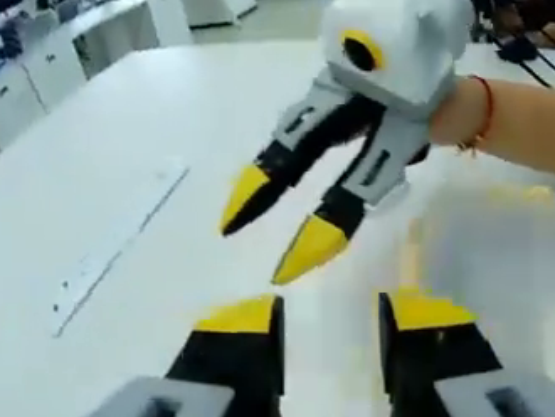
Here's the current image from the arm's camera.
Query: Could you estimate how much farther the spot at (140, 54) is from the camera than the spot at (446, 205)?
Result: Roughly 63.8 cm farther from the camera.
Query: please estimate depth for the spot at (132, 279)
Result: I'd say 34.6 cm.
Query: Is distance camera to the red wristband seen at (486, 110) smaller than 10 cm?
Result: No
Query: Compute the depth of the spot at (313, 281) in camera coordinates.
Result: The depth is 30.4 cm.
Query: What is the true 3D distance from the spot at (446, 205) to the red wristband seen at (486, 110)?
Result: Around 12.4 cm.
Query: Depth estimate for the spot at (229, 31), please.
Result: 333.1 cm.
